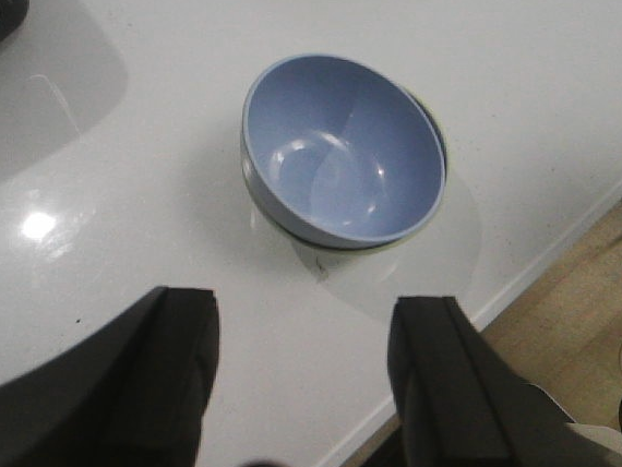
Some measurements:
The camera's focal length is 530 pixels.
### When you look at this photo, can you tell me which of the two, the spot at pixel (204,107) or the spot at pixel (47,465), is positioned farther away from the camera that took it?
the spot at pixel (204,107)

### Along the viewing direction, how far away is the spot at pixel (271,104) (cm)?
about 34.5 cm

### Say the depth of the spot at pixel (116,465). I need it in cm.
about 7.9 cm

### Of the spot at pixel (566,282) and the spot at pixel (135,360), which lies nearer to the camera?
the spot at pixel (135,360)

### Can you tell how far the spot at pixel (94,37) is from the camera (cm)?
about 42.3 cm

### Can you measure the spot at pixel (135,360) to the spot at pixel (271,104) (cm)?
about 27.4 cm

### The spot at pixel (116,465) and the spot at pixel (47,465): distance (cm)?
about 1.4 cm

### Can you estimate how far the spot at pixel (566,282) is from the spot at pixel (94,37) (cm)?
about 111.9 cm

